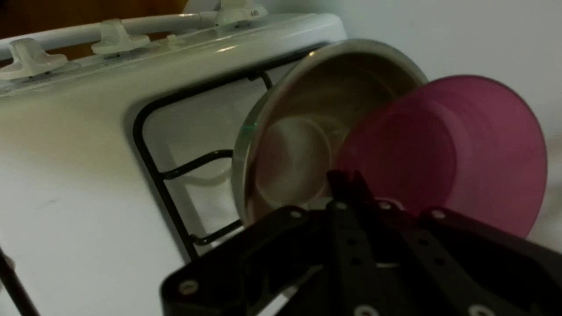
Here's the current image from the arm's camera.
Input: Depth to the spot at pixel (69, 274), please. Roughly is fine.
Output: 23cm or so.
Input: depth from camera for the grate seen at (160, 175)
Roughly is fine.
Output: It's roughly 26cm from the lens.
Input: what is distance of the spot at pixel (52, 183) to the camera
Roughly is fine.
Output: 22cm from the camera.
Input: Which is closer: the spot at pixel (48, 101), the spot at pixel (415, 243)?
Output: The spot at pixel (415, 243) is nearer the lens.
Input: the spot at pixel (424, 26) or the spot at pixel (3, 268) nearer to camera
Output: It's the spot at pixel (3, 268).
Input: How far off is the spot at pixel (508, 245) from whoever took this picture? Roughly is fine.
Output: Roughly 10cm from the viewpoint.
